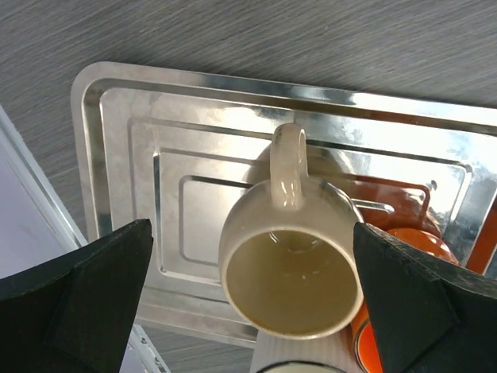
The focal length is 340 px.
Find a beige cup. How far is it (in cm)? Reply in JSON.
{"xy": [288, 273], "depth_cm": 24.6}
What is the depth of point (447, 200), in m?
0.26
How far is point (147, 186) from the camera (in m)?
0.30
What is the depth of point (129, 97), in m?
0.27
